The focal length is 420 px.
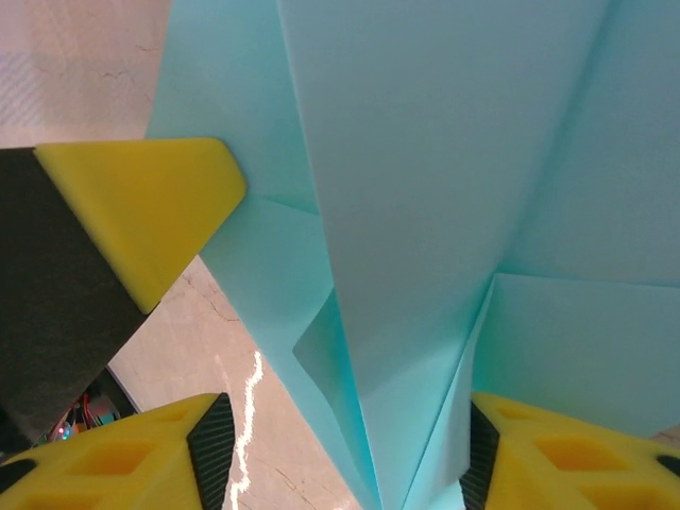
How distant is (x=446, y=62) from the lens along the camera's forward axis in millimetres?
74

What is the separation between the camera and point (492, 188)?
0.262 ft

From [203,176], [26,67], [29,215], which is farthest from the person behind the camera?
[26,67]

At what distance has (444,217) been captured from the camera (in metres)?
0.081

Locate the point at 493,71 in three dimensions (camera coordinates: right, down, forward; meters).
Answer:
(0.028, -0.032, 0.073)

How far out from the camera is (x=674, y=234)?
0.236 feet

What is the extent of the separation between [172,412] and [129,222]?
3.7cm

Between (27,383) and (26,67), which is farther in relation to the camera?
(26,67)

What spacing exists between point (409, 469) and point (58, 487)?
71 millimetres

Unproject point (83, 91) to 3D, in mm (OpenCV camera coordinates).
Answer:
(-144, -95, 237)

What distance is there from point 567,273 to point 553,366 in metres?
0.020

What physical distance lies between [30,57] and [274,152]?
0.970 feet

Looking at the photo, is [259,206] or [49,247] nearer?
[49,247]

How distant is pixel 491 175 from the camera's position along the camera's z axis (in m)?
0.079

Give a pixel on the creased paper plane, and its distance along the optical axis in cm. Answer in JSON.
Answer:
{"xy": [425, 191], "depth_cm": 8.0}

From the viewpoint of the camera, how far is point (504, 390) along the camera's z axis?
3.69 inches

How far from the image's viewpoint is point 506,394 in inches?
3.69

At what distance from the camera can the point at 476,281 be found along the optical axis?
0.086 meters
